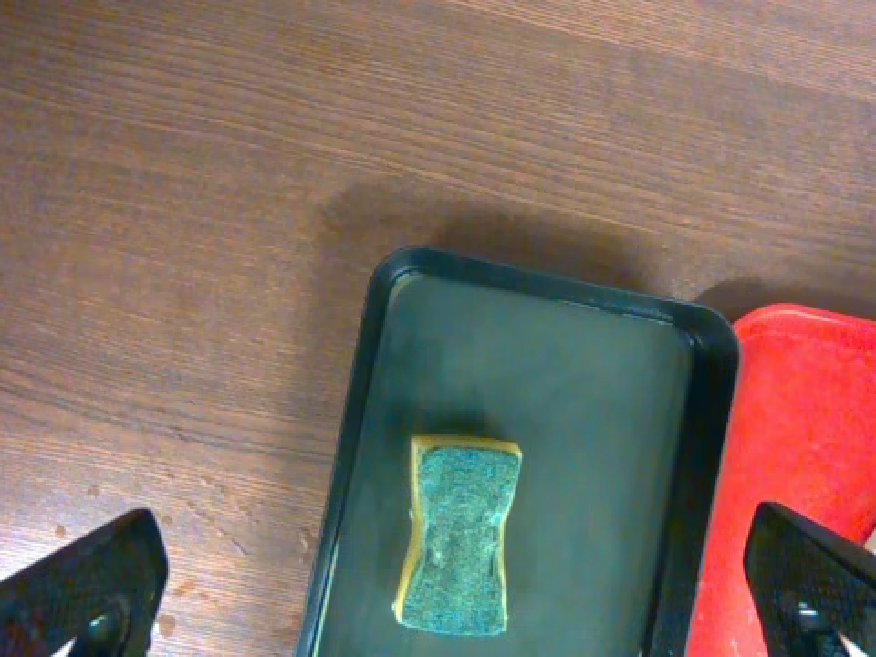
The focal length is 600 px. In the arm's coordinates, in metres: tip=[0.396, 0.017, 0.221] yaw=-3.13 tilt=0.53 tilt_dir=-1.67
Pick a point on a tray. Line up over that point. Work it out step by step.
Tray: at (581, 371)
Where the gripper would land: (431, 423)
Gap right in the image: about 0.082 m
Gap up in the image: about 0.029 m
Image right, in the arm's axes = (cos(yaw), sin(yaw)) = (cos(-3.13), sin(-3.13)) = (-1.000, -0.012)
Image up, in the arm's axes = (-sin(yaw), cos(yaw)) = (0.012, -1.000)
Move = gap right * image right + gap up * image up = 0.082 * (-1.000, -0.012) + 0.029 * (0.012, -1.000) = (-0.082, -0.030) m
Target = tip + move = (0.396, 0.017) + (-0.082, -0.030) = (0.314, -0.013) m
Length of the move = sqrt((-0.082)^2 + (-0.030)^2) = 0.087 m
Lined up already (within 0.02 m)? 0.087 >= 0.02, so no
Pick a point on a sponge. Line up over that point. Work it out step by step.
Sponge: at (464, 468)
Where the gripper would land: (431, 423)
Gap right in the image: about 0.016 m
Gap up in the image: about -0.020 m
Image right, in the arm's axes = (cos(yaw), sin(yaw)) = (cos(-3.13), sin(-3.13)) = (-1.000, -0.012)
Image up, in the arm's axes = (-sin(yaw), cos(yaw)) = (0.012, -1.000)
Move = gap right * image right + gap up * image up = 0.016 * (-1.000, -0.012) + (-0.020) * (0.012, -1.000) = (-0.016, 0.020) m
Target = tip + move = (0.396, 0.017) + (-0.016, 0.020) = (0.380, 0.037) m
Length of the move = sqrt((-0.016)^2 + 0.020^2) = 0.026 m
Lined up already (within 0.02 m)? 0.026 >= 0.02, so no
